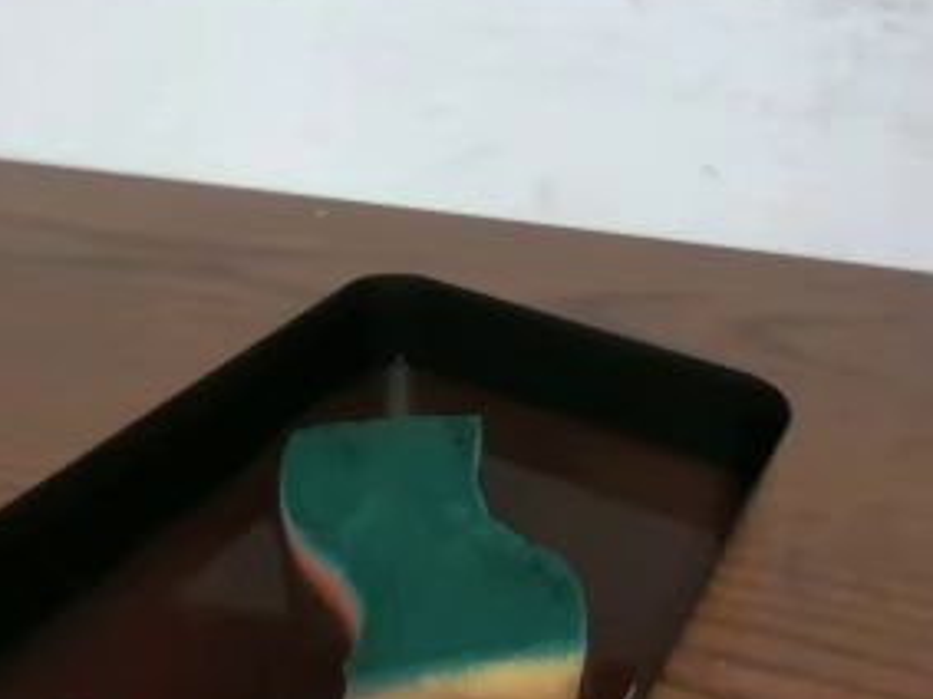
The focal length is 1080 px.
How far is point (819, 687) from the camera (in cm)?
32.7
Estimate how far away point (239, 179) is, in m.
0.628
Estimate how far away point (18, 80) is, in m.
0.613
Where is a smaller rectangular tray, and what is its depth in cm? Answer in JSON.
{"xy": [107, 601], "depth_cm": 33.0}
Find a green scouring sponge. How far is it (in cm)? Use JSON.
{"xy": [459, 605], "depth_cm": 30.1}
